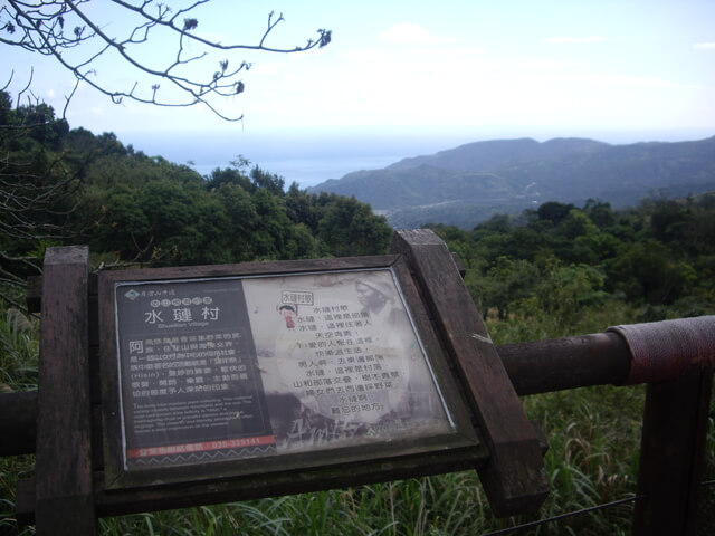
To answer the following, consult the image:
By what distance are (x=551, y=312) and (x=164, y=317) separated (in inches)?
178

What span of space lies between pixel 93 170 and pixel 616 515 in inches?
675

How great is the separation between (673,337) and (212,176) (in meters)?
19.4

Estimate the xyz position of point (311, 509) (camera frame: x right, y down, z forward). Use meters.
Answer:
(-0.15, 0.80, 1.94)

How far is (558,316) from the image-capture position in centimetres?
512

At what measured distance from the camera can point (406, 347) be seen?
4.34ft

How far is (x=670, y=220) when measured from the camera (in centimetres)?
2909

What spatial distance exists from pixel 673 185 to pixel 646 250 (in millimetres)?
59975

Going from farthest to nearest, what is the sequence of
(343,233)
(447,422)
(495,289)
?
(343,233)
(495,289)
(447,422)

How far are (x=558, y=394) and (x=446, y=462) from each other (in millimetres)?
2261

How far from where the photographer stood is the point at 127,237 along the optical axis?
41.1ft

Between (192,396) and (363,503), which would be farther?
(363,503)

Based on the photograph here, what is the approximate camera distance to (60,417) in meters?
1.06

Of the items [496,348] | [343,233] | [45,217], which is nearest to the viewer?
[496,348]

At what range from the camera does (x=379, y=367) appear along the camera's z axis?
1.27m

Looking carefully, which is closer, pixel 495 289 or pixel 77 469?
pixel 77 469

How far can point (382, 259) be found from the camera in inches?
58.4

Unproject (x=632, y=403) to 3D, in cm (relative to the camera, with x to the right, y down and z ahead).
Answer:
(162, 80, 345)

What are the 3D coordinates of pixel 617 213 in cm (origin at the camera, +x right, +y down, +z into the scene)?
(1703, -355, 3847)

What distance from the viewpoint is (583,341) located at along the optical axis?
4.93 ft

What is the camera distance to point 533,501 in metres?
1.16

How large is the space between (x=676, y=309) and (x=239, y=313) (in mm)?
14044

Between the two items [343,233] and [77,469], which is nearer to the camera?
[77,469]
